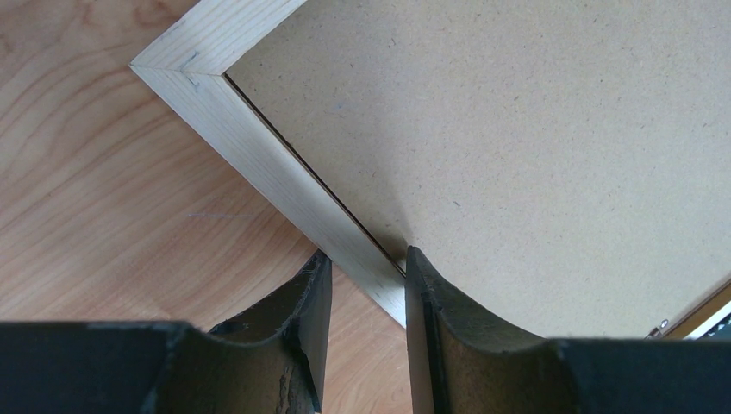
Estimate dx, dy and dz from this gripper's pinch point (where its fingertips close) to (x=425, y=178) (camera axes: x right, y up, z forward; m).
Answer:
(0.023, 0.030, 0.001)

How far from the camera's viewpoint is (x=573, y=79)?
0.151 metres

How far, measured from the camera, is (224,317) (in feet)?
0.490

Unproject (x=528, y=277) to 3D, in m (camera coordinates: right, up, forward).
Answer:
(0.082, -0.035, 0.194)

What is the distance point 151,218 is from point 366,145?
0.078 m

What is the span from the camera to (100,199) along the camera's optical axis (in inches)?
4.57

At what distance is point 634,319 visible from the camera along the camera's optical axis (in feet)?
0.793

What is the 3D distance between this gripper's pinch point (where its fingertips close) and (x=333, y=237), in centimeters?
1.6

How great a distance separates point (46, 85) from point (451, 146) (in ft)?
0.423

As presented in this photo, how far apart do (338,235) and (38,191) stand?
95mm

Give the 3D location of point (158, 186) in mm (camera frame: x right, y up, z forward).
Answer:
(-70, 8, 120)

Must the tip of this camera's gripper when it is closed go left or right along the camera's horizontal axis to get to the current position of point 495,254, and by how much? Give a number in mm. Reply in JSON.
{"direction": "right", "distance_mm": 61}

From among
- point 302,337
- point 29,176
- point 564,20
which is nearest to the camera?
point 302,337

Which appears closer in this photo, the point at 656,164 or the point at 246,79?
the point at 246,79

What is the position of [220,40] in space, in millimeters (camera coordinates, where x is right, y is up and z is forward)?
(-44, 49, 108)

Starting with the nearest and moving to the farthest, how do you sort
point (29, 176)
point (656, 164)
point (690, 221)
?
point (29, 176)
point (656, 164)
point (690, 221)

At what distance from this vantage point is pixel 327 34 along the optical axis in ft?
0.381

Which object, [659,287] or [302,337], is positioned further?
[659,287]

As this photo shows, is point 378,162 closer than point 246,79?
No

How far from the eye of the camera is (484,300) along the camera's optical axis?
192 mm

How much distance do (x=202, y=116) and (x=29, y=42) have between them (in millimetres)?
43

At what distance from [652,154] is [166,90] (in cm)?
21.3

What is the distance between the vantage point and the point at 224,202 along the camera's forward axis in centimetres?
13.0

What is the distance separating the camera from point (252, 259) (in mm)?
143

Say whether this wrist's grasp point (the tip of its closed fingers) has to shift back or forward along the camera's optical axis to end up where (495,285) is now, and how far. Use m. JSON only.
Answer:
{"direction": "forward", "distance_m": 0.040}

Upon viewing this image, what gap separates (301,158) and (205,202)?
0.118 feet

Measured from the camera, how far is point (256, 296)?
0.150m
